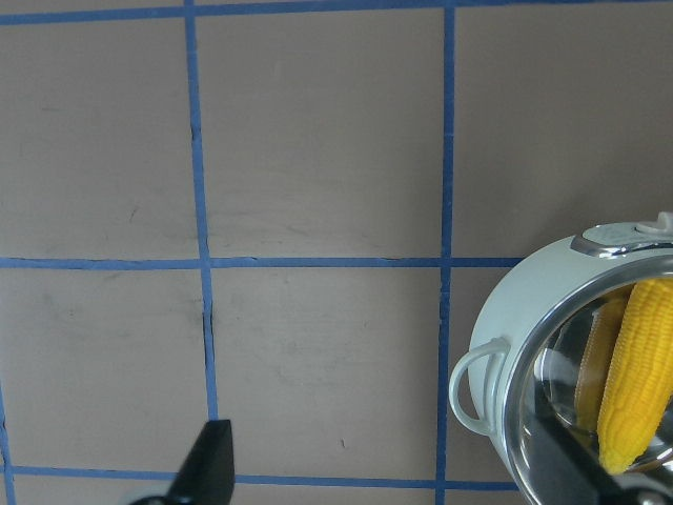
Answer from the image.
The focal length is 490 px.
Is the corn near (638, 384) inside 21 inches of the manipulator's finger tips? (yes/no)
yes

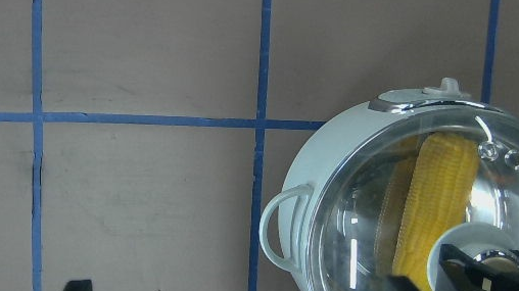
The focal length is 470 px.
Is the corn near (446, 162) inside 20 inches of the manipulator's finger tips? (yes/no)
yes

